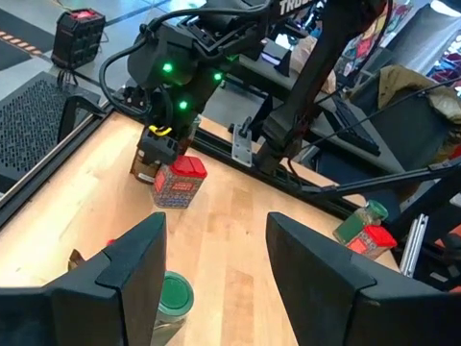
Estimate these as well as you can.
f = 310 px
How far away from the fingertips is the green-lidded jar at pixel (x=178, y=292)?
[1] 0.110 m [2] 0.197 m
[2]
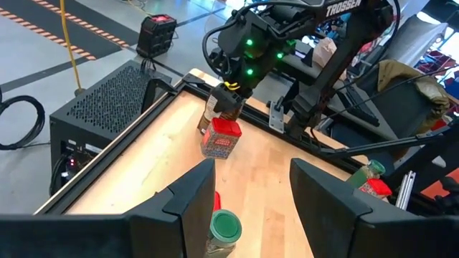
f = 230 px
How far away from the fingertips is the green-lidded jar at pixel (x=225, y=231)?
[1] 0.487 m [2] 0.312 m [3] 0.127 m [4] 0.199 m
[4]
